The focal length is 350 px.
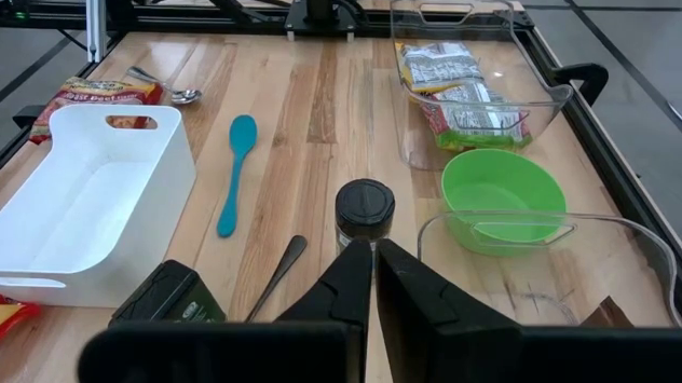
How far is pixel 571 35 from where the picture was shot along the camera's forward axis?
2.600 meters

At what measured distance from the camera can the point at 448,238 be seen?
0.361m

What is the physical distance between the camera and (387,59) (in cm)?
59.2

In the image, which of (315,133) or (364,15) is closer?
(315,133)

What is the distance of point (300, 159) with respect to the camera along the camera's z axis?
43.7 centimetres

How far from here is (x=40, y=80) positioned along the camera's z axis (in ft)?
1.881

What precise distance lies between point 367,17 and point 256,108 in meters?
0.311

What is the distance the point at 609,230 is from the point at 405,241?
221mm

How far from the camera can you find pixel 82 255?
34.2 cm

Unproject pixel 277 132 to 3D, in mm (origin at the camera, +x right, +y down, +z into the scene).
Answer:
(-85, -80, 470)

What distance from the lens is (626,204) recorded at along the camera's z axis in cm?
38.0

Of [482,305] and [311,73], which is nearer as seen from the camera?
[482,305]

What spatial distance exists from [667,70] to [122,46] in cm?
308.7

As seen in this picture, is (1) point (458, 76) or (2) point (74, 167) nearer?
(2) point (74, 167)

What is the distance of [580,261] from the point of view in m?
0.346

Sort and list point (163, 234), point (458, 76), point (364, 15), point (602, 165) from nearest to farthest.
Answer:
point (163, 234) → point (602, 165) → point (458, 76) → point (364, 15)

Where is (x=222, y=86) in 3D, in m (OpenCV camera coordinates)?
(-0.183, -0.162, 0.537)

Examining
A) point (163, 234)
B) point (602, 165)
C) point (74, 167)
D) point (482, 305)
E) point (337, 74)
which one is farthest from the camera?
point (337, 74)

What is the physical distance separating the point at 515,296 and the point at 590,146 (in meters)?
0.254

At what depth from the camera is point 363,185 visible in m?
0.269

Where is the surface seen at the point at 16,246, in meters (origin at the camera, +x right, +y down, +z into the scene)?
(-0.300, 0.051, 0.319)

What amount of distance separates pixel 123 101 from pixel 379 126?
0.337 m

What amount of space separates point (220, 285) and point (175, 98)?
12.20 inches
